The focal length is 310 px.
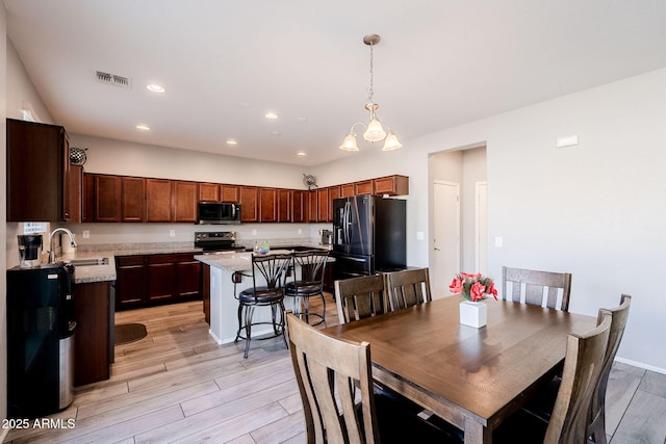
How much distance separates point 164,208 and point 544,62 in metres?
5.56

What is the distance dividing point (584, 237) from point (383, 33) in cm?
283

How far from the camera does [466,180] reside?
542cm

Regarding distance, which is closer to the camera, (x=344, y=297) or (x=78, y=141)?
(x=344, y=297)

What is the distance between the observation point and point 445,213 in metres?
5.20

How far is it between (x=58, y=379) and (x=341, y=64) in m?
3.24

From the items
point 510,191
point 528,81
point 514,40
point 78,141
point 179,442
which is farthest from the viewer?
point 78,141

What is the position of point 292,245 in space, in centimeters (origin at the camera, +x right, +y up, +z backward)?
(-87, -52, -660)

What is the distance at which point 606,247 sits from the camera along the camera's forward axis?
9.80 ft

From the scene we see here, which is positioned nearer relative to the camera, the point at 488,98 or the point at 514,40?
the point at 514,40

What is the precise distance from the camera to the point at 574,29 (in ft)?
7.05

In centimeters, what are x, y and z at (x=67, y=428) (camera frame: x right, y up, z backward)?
(-175, -136, -201)

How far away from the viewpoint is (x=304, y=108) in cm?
364

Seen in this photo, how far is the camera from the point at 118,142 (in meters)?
5.06

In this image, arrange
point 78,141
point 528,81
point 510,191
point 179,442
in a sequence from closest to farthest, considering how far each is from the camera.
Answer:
point 179,442 < point 528,81 < point 510,191 < point 78,141

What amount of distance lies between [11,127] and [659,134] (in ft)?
16.8

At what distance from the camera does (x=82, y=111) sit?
12.4ft

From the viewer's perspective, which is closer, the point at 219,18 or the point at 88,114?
the point at 219,18

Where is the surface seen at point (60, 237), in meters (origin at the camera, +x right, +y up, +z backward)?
(-4.01, -0.23, -4.50)

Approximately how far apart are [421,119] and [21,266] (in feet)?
13.8

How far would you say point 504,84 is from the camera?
2.99m

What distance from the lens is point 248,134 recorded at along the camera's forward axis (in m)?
4.70

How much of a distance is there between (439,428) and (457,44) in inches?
99.2
